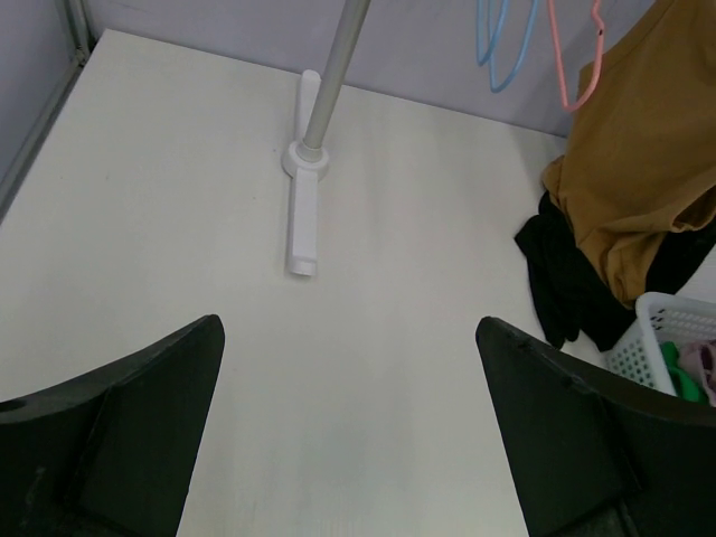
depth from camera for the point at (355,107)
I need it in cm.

70.3

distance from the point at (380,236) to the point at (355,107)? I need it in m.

0.255

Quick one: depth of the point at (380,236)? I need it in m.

0.576

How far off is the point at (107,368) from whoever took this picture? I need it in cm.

9.9

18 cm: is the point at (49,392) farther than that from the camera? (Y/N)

N

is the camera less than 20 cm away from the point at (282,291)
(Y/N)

N

